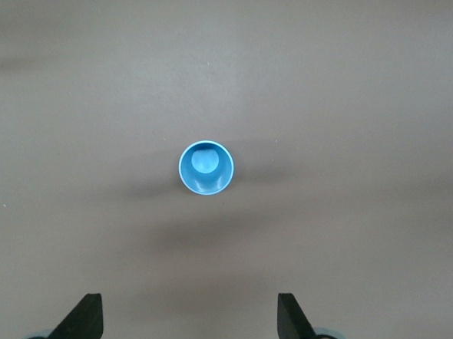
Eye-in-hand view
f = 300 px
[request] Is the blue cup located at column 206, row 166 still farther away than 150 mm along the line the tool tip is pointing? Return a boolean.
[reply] True
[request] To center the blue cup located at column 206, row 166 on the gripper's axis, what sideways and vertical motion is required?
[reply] Right by 3 mm / up by 67 mm
